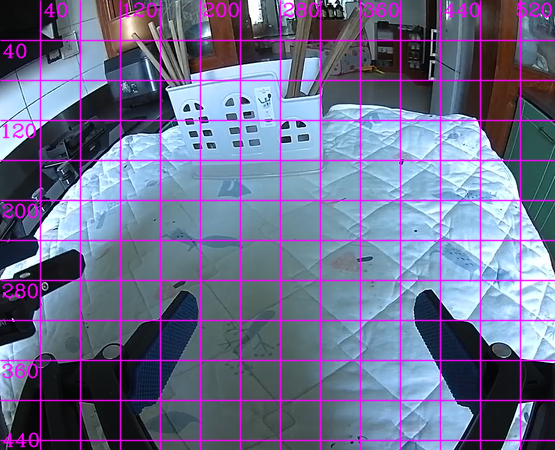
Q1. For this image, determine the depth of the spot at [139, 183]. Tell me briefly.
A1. About 43 cm.

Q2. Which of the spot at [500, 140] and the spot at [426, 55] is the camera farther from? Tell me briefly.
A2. The spot at [426, 55] is further.

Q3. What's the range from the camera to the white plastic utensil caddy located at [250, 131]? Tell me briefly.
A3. The white plastic utensil caddy located at [250, 131] sits about 33 cm away.

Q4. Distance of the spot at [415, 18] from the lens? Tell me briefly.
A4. I'd estimate 291 cm.

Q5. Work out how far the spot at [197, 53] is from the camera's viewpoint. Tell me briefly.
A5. Close to 101 cm.

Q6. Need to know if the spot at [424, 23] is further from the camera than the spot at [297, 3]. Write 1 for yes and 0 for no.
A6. 0

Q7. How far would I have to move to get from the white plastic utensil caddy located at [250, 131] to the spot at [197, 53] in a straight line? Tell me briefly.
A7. 98 cm

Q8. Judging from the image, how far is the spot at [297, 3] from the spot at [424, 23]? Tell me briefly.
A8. About 218 cm.

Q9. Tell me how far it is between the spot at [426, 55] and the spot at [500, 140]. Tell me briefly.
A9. approx 322 cm

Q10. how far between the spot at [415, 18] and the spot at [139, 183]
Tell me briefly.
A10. I get 448 cm.

